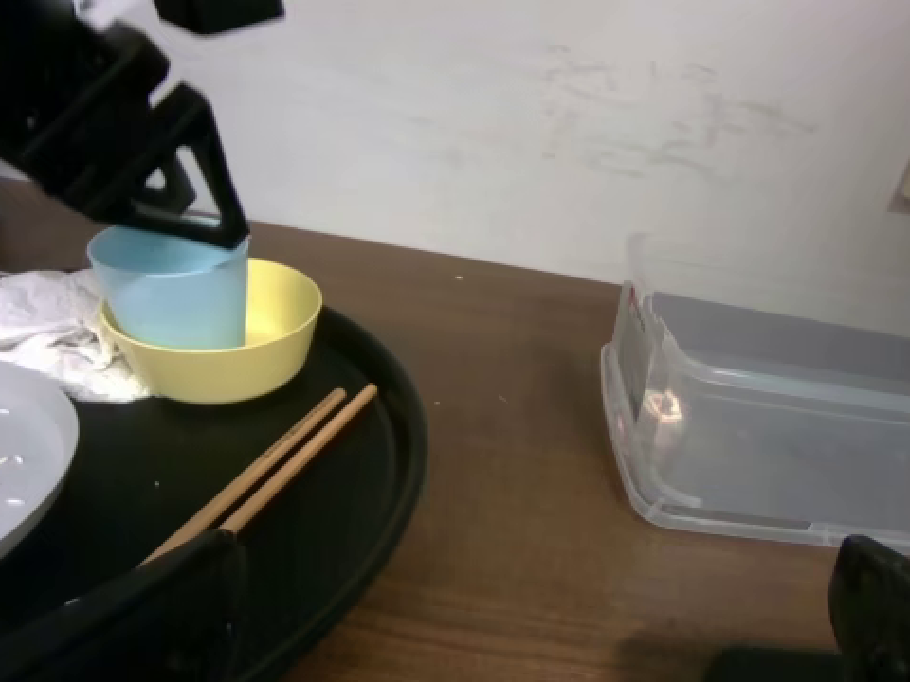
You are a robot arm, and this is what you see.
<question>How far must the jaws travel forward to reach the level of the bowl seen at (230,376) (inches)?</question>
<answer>Approx. 9.1 in.</answer>
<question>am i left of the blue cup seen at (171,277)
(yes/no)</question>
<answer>No.</answer>
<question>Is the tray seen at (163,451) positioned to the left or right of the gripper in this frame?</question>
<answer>Left.</answer>
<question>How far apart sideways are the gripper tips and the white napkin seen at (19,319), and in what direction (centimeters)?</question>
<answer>About 29.0 cm left.</answer>
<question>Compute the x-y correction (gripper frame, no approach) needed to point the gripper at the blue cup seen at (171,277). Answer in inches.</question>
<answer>Move the gripper 7.3 in left and 1.1 in down.</answer>
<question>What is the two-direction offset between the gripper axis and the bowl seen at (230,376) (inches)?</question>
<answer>In the tool frame, pointing the fingers straight at the bowl seen at (230,376) calls for a shift of 6.8 in left and 3.6 in down.</answer>
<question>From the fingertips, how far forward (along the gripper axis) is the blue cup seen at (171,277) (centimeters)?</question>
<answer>22.0 cm.</answer>
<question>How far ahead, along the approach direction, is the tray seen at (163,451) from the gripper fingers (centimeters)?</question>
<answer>Close to 19.6 cm.</answer>
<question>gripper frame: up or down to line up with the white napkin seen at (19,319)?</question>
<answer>Move the gripper down.</answer>
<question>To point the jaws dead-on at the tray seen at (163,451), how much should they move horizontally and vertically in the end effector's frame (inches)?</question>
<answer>In the gripper frame, pointing the fingers straight at the tray seen at (163,451) calls for a shift of 7.8 in left and 4.6 in down.</answer>
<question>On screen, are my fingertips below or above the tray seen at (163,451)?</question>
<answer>In the picture, the fingertips are below the tray seen at (163,451).</answer>
